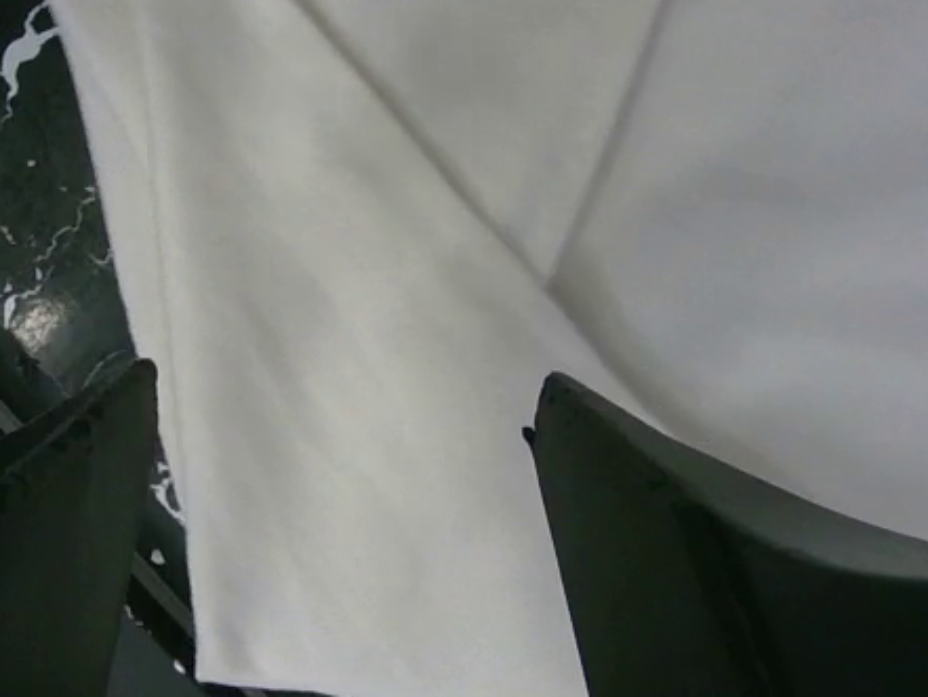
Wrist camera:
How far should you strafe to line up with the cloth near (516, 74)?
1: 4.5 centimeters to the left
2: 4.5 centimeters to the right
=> 2
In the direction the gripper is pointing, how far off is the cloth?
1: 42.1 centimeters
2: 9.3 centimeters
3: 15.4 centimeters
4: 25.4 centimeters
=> 2
